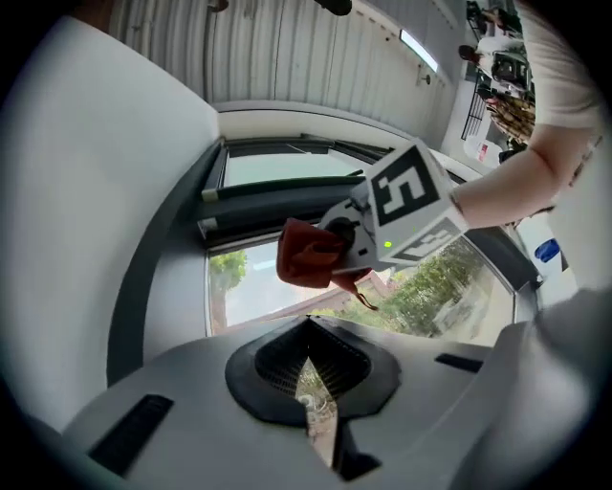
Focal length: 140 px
Tell me the distance from the camera to the surface at x=318, y=189. Roughly is fine.
0.36 m
Along the viewing direction, how far away is the surface at x=275, y=126? Roughly is fine.
1.35 m
Give me the range from the camera to the surface at x=186, y=297. Roughly is fine.
0.15 m
Given 2 m, is the surface at x=226, y=131 nearer the camera than that? (yes/no)
yes
Under 0.4 m from the camera, the surface at x=274, y=210? (yes/no)
yes
Along the viewing direction, how far away is the surface at x=336, y=159? Roughly is fine.
1.01 m
